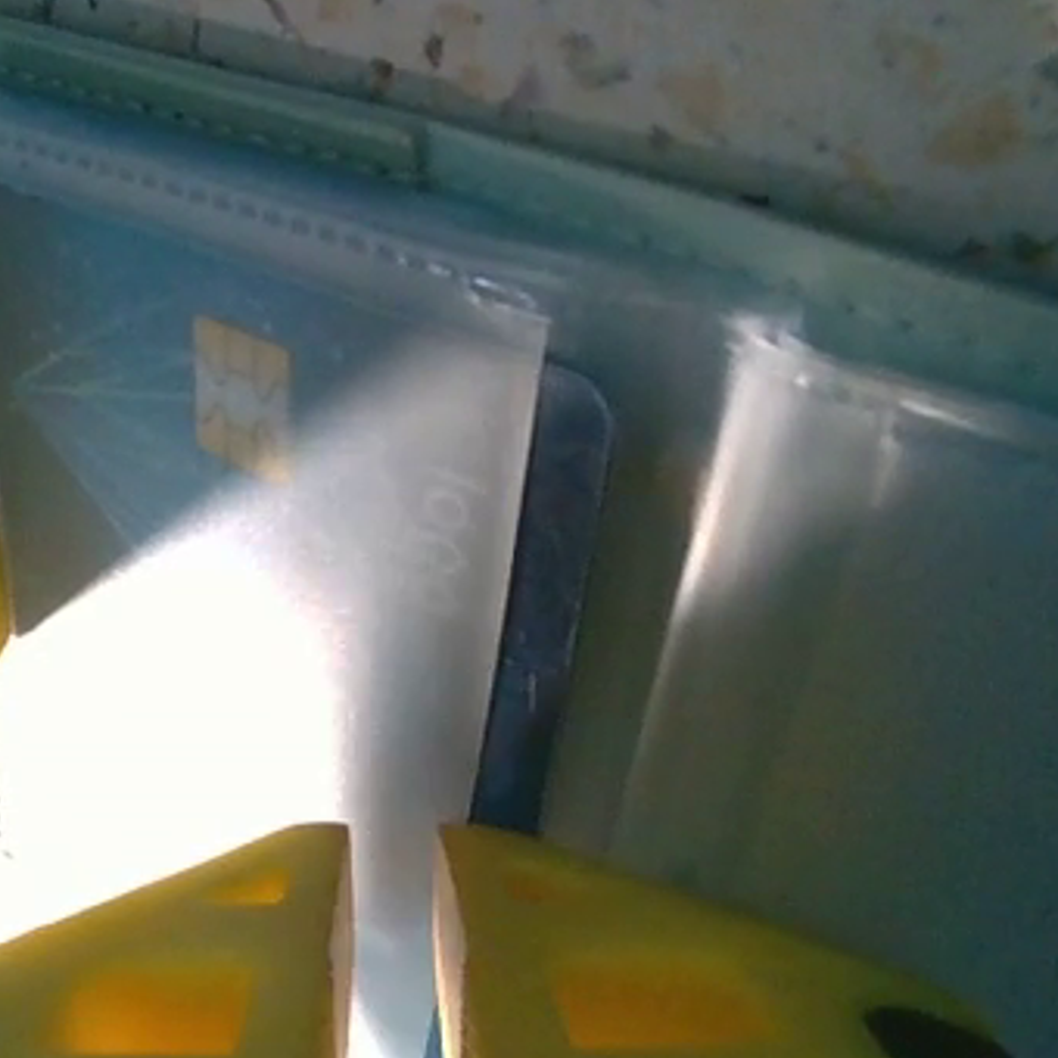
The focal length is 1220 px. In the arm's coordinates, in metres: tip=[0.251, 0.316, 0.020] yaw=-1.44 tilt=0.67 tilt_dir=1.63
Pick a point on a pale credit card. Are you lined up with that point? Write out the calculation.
Pale credit card: at (216, 452)
Spot straight below the gripper: (403, 875)
Error right in the picture ≈ -0.016 m
Error up in the picture ≈ 0.032 m
Picture right, in the arm's axes = (cos(yaw), sin(yaw)) = (cos(-1.44), sin(-1.44)) = (0.130, -0.991)
Picture up, in the arm's axes = (-sin(yaw), cos(yaw)) = (0.991, 0.130)
Move = error right * picture right + error up * picture up = -0.016 * (0.130, -0.991) + 0.032 * (0.991, 0.130) = (0.030, 0.020) m
Target = tip + move = (0.251, 0.316) + (0.030, 0.020) = (0.281, 0.336) m
Length of the move = sqrt(0.030^2 + 0.020^2) = 0.036 m
Lined up (within 0.02 m)? 0.036 >= 0.02, so no
